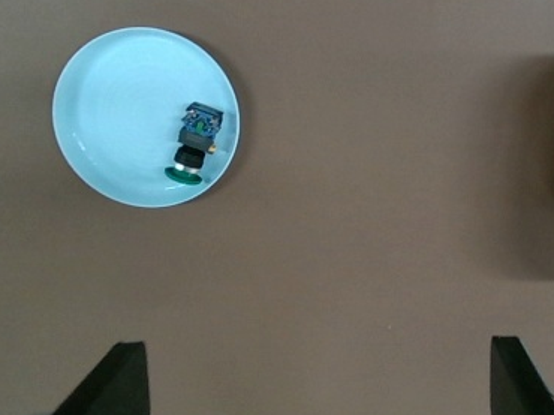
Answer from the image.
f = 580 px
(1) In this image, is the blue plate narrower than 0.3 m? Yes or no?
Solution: yes
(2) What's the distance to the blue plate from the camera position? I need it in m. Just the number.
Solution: 0.592
